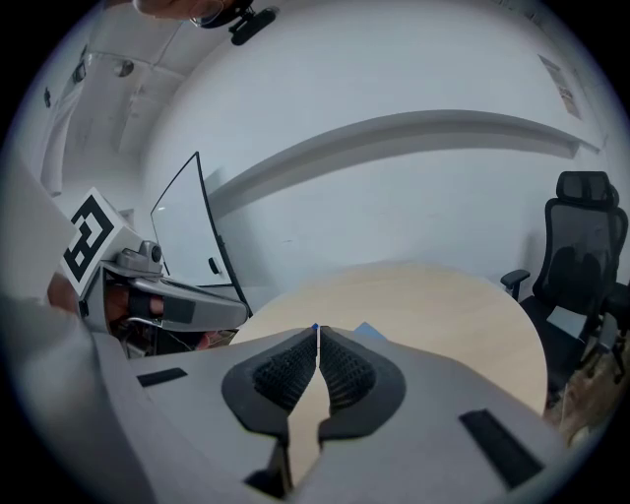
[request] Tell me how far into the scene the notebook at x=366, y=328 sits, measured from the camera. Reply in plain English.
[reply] About 40.3 cm.
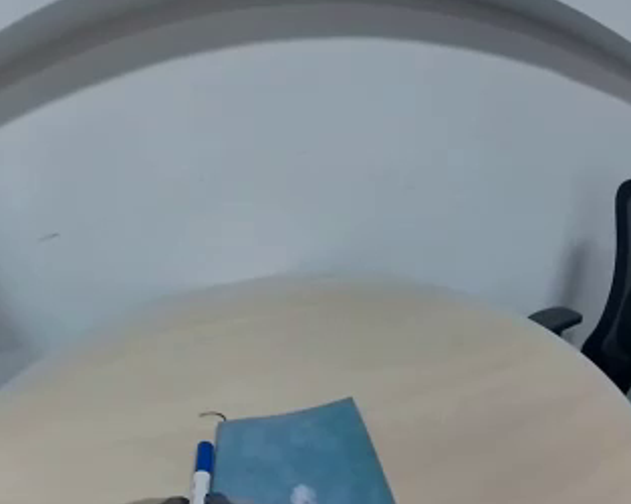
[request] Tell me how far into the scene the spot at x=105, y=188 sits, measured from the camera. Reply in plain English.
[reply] About 68.4 cm.
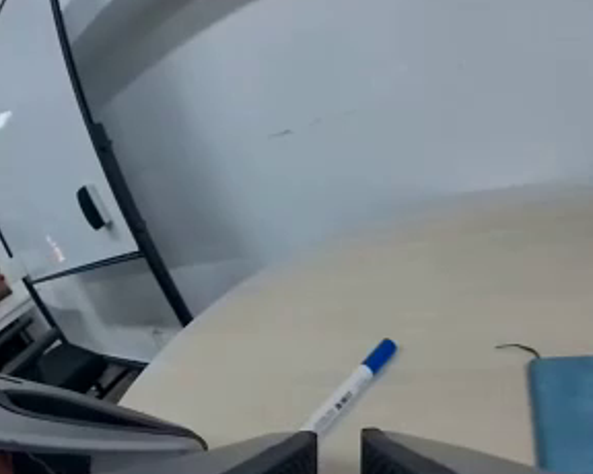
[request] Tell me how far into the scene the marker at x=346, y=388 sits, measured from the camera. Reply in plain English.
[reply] About 24.2 cm.
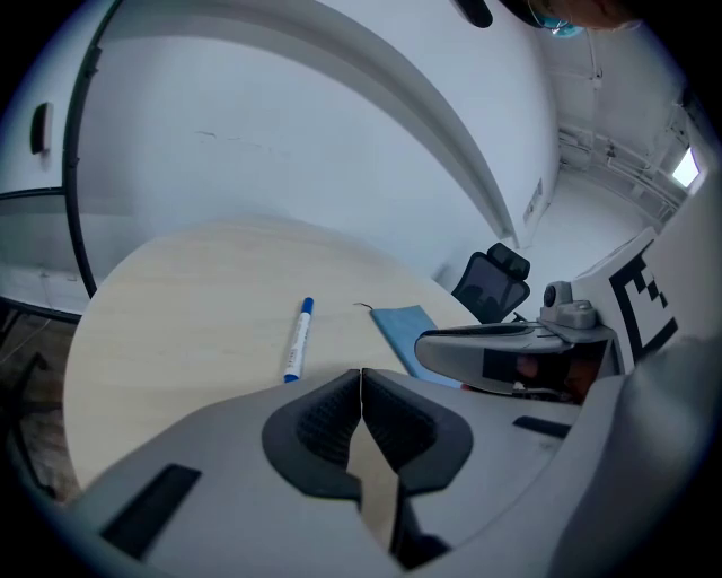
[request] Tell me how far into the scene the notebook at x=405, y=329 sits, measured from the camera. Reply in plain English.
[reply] About 33.4 cm.
